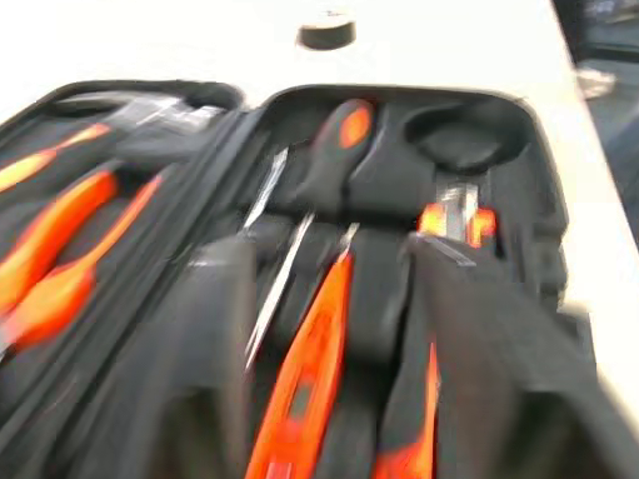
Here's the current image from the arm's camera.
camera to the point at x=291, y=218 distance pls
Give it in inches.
I'd estimate 8.2 inches.
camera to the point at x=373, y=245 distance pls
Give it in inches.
I'd estimate 7.4 inches.
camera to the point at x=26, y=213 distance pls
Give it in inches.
I'd estimate 8.3 inches.
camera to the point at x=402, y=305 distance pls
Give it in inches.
I'd estimate 6.6 inches.
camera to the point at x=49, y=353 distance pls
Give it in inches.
I'd estimate 6.0 inches.
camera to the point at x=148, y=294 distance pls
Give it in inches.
I'd estimate 6.7 inches.
